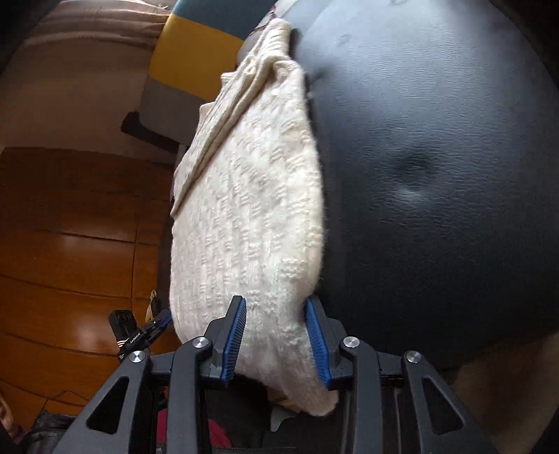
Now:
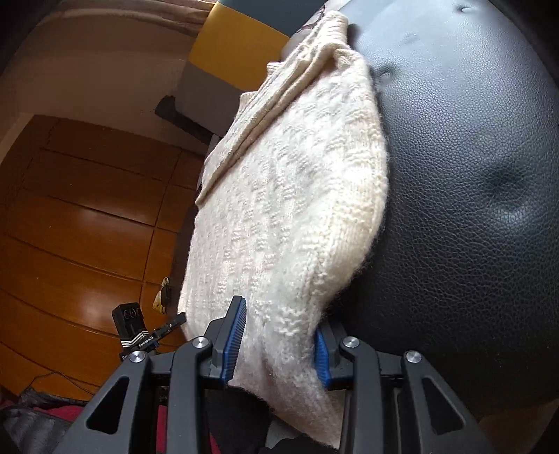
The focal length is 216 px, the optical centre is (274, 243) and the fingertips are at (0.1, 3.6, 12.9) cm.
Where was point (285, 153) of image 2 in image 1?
[239, 164]
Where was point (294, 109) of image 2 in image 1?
[244, 121]
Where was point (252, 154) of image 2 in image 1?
[214, 165]
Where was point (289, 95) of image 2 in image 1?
[239, 108]
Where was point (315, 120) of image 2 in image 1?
[261, 132]
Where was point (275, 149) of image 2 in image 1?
[231, 161]
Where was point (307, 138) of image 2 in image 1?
[255, 149]
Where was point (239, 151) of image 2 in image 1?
[203, 163]
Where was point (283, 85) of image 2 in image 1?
[233, 99]
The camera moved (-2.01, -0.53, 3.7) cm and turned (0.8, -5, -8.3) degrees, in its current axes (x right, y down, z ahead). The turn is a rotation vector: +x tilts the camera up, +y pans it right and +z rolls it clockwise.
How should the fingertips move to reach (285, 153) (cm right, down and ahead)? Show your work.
Match in image 1: (239, 164)
Lens distortion: too large to triangulate
Depth by eye ≈ 17.7 cm
Right of the camera ≈ 0.9 cm
Down from the camera ≈ -7.9 cm
From the fingertips = (right, down, depth) - fingertips = (0.9, -7.9, 17.7) - (0.1, 3.6, 12.9) = (0.8, -11.5, 4.8) cm
Would closing now pinch that exact spot? no
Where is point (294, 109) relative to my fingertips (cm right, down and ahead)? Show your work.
Match in image 1: (244, 121)
Lens distortion: too large to triangulate
Depth by eye ≈ 18.7 cm
Right of the camera ≈ 2.0 cm
Down from the camera ≈ -13.6 cm
From the fingertips = (right, down, depth) - fingertips = (2.0, -13.6, 18.7) - (0.1, 3.6, 12.9) = (1.9, -17.2, 5.8) cm
Would closing now pinch that exact spot? no
